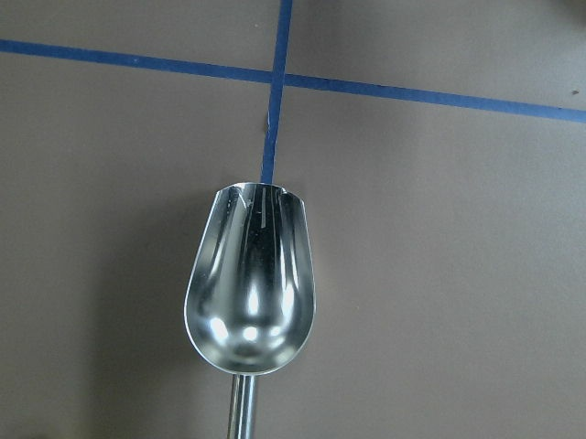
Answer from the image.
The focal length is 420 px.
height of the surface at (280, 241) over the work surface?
It's 22 mm up.
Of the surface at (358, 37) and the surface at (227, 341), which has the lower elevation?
It's the surface at (358, 37).
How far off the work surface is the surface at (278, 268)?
Its height is 27 mm.
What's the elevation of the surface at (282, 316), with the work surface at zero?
It's 33 mm up.
